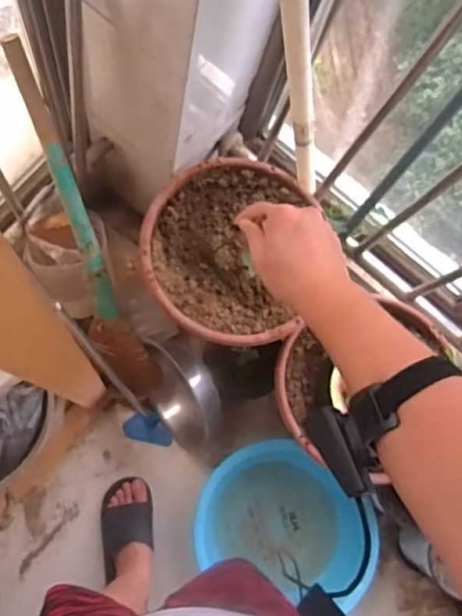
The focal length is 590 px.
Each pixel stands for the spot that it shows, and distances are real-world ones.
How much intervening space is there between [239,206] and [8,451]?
23.54 inches

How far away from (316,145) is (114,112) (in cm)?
46.2

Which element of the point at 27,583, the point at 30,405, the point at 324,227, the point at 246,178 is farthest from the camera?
the point at 27,583

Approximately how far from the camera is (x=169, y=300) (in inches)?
40.22

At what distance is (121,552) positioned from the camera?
1238 millimetres

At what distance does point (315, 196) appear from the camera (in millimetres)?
1111

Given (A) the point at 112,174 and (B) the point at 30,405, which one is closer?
(B) the point at 30,405

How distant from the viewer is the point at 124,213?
1.433m

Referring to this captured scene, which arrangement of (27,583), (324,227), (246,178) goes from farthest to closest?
1. (27,583)
2. (246,178)
3. (324,227)

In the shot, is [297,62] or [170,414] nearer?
[297,62]

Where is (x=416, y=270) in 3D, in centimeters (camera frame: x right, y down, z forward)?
(35.4, -7.6, 123.9)

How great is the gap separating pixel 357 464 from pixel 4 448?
0.532 meters

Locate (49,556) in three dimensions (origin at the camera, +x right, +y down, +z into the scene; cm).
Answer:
(-39.7, 53.3, 124.6)

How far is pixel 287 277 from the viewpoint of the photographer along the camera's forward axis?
0.514 meters

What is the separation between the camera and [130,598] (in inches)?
42.85

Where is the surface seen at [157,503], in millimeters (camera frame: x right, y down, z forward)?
(-173, 436, 1325)

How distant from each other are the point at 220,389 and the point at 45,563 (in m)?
0.534

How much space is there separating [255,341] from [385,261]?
0.366 meters

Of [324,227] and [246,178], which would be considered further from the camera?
[246,178]

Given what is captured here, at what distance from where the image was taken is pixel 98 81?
1.029 metres

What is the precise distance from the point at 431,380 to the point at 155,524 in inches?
39.10

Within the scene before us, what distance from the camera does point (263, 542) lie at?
4.312ft

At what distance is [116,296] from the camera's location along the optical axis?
117.8 centimetres
